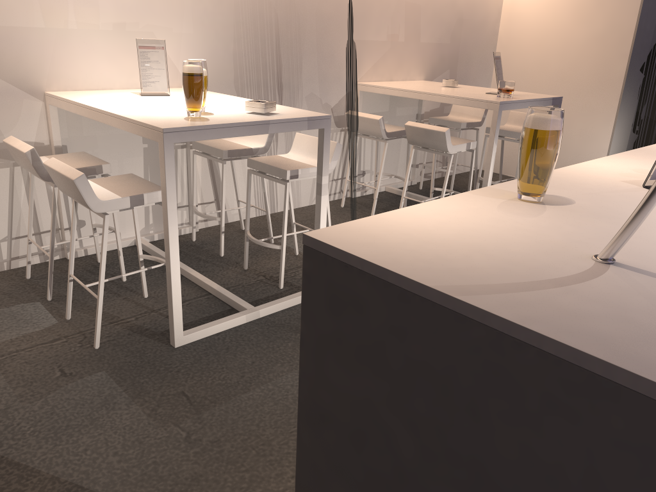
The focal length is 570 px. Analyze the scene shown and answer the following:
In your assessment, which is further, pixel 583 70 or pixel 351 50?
pixel 583 70

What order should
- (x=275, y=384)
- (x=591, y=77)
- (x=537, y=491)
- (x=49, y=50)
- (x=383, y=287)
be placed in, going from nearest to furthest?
(x=537, y=491) → (x=383, y=287) → (x=275, y=384) → (x=49, y=50) → (x=591, y=77)

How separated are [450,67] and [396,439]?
220 inches

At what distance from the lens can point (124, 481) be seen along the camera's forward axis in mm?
1999

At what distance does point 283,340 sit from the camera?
9.70 ft

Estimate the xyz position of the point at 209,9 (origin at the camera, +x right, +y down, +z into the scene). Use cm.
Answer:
(-84, -168, 404)

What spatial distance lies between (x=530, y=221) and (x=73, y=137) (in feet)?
10.4

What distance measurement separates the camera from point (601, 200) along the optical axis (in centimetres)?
161

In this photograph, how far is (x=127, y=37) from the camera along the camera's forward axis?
3.71 m

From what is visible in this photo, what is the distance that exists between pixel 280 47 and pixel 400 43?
1465mm

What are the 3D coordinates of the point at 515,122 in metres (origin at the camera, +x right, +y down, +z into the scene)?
(1.80, -1.19, 5.47)

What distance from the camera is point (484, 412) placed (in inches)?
38.2

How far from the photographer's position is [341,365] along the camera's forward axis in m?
1.23

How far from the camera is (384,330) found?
1111mm

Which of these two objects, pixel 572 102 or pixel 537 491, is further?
pixel 572 102

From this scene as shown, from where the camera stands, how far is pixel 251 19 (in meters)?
4.29

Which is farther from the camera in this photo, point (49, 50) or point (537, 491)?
point (49, 50)

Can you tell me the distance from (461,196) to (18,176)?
3.00m

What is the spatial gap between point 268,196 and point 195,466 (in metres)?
3.08

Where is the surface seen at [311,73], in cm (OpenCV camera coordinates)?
(-14, -146, 483)

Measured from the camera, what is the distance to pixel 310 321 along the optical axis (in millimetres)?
1282

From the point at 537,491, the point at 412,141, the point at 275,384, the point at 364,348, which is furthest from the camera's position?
the point at 412,141

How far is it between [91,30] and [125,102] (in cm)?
75
